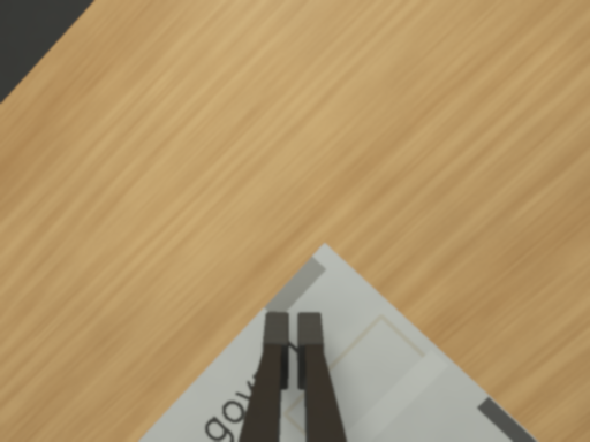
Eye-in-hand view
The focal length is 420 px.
- range to point (363,191): 13.4 centimeters
- point (226,83) depth value: 13.8 centimeters
- viewer distance to point (528,243): 12.9 centimeters
- Euclidean distance point (134,345) to point (250,239): 5.6 centimeters
- distance point (72,135) to point (363,191): 10.2 centimeters
- distance from camera to point (352,47): 13.3 centimeters
